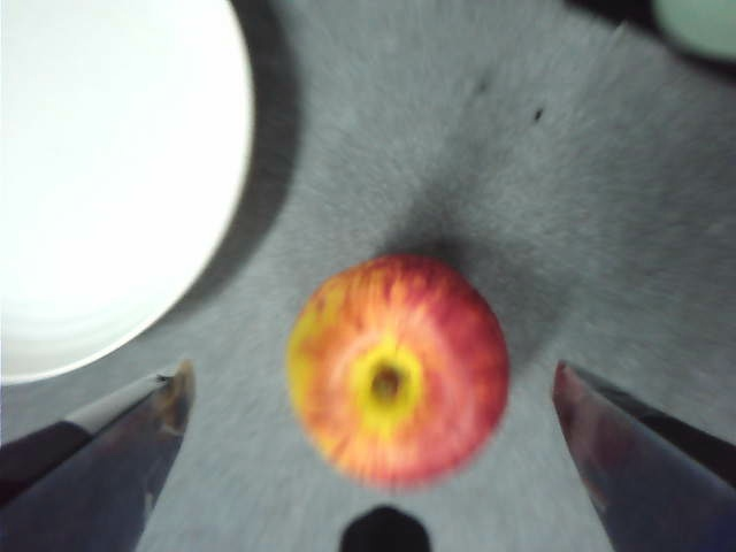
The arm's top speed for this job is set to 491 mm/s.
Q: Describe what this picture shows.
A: A red and yellow apple sits on a grey surface between two gripper fingers, with part of a round white dish at the upper left.
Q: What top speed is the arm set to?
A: 491 mm/s
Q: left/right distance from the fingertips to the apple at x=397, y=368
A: Right: 0.6 centimeters
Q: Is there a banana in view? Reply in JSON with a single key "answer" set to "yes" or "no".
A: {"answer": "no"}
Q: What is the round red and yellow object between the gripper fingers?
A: An apple
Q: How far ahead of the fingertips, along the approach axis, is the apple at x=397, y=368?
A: Roughly 1.4 centimeters
